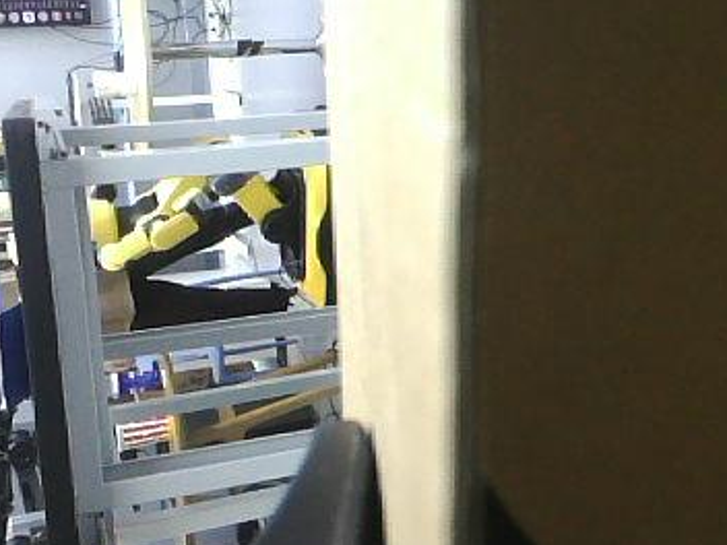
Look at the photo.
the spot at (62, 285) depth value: 1.85 m.
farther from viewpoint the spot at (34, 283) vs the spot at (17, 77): The spot at (17, 77).
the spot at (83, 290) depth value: 1.87 m.
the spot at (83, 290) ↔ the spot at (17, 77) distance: 4.82 m.
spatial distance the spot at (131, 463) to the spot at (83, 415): 0.25 m.
